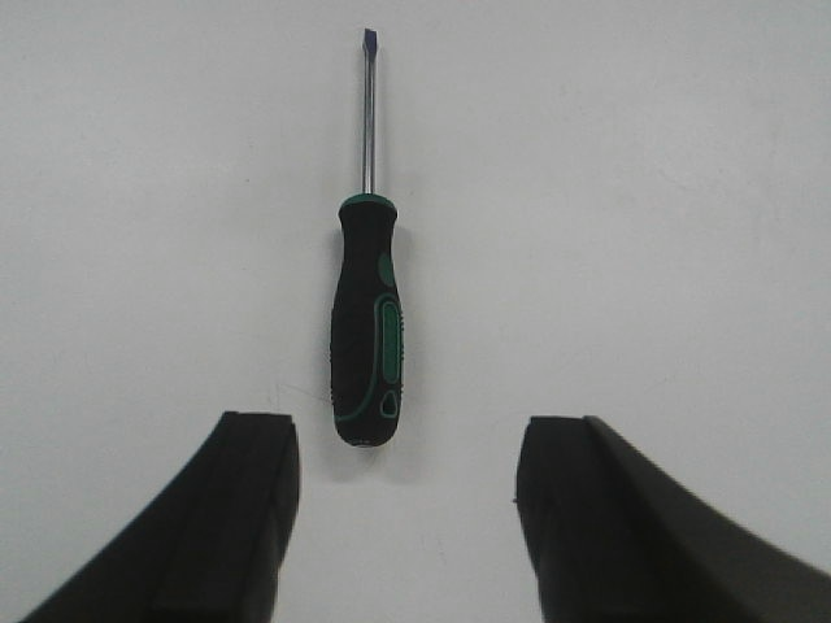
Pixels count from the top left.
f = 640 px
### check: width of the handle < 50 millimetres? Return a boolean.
true

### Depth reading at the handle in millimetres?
260

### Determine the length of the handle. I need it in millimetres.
109

